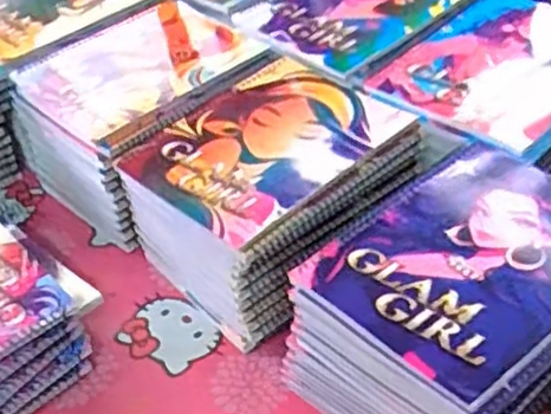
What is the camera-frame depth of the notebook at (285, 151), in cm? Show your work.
Edges: (133, 216), (355, 91)
Real span across the view ≈ 20.6 cm
Apparent span = √((355 - 133)² + (216 - 91)²) = 255 px
Focal length ≈ 750 px
Distance from the camera = focal length × real span / apparent span = 750 × 20.6 / 255 = 60.6 cm
